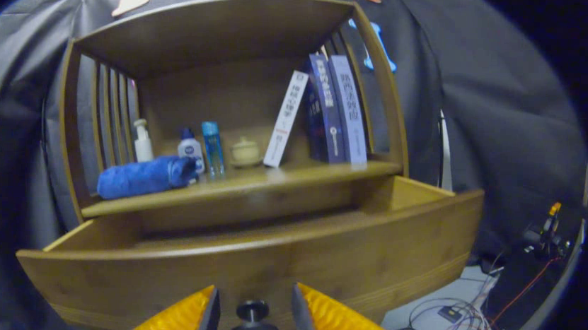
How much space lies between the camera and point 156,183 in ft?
1.047

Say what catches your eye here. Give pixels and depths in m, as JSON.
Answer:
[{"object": "small cream jar", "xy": [245, 151], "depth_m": 0.541}, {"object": "small white bottle", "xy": [189, 148], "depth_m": 0.539}, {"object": "white pump bottle", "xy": [143, 142], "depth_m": 0.484}, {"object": "countertop", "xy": [294, 177], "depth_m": 0.340}, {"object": "rolled blue towel", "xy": [145, 177], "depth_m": 0.314}]

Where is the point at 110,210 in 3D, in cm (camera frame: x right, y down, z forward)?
(-26.8, 6.7, 25.6)

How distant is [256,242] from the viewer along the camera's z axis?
5.14 inches

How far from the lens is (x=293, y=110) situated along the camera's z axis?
19.08 inches

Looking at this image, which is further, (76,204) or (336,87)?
(336,87)

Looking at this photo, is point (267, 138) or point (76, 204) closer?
point (76, 204)

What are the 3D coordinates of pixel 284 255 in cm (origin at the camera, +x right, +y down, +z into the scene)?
(-0.5, 6.4, 13.3)

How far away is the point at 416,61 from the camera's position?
2.698ft

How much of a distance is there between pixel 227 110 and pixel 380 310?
623 millimetres

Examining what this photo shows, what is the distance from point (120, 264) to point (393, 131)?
0.404 m

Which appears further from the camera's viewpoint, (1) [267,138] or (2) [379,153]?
(1) [267,138]

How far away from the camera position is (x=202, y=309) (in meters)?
0.088

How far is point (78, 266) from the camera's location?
9.9 cm

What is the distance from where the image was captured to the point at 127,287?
0.110 metres

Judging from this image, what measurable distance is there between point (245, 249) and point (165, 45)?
53.1cm

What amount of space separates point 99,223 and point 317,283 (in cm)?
33.5

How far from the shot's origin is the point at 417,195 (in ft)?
0.920
